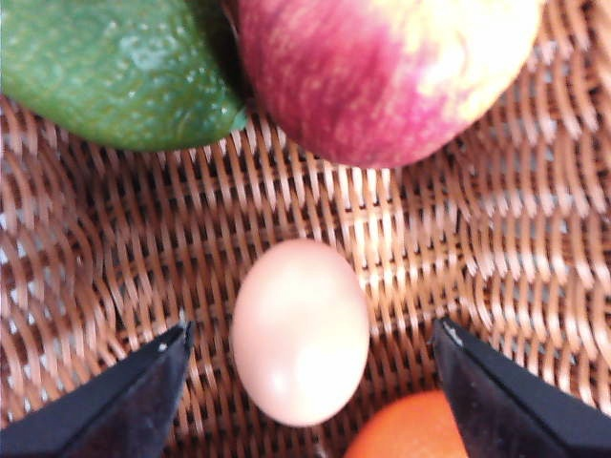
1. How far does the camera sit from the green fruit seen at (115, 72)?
10.0 centimeters
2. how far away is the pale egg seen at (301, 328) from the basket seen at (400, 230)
5.9 centimeters
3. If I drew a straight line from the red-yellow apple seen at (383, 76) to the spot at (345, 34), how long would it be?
1.1 centimeters
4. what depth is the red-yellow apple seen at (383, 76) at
8.5 centimeters
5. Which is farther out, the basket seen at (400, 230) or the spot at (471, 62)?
the basket seen at (400, 230)
